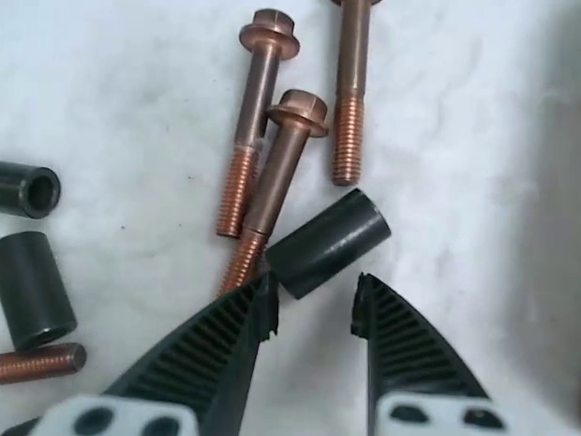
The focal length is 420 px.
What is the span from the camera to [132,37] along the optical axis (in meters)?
0.175

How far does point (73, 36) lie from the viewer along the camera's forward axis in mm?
179

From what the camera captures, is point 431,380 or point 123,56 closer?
point 431,380

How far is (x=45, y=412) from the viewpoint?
14.8 cm

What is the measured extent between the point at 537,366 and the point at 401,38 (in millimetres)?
126

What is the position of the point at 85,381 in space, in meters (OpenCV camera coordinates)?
(-0.070, 0.056, 0.148)

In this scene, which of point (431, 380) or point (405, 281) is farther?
point (405, 281)

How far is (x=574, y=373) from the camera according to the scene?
0.439 ft

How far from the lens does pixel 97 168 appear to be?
16.5 centimetres

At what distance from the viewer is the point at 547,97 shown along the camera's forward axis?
0.153 metres

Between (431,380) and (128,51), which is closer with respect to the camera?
(431,380)

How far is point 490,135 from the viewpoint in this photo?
0.152 metres

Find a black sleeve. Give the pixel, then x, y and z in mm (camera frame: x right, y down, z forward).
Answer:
[326,243], at (12, 8, 137)

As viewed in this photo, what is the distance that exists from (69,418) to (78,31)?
163 millimetres

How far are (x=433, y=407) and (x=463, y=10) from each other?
0.490ft

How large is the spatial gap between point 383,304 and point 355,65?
0.086m

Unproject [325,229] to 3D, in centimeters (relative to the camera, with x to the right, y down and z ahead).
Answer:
(1.2, 0.4, 13.8)

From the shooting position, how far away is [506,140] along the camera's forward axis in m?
0.151
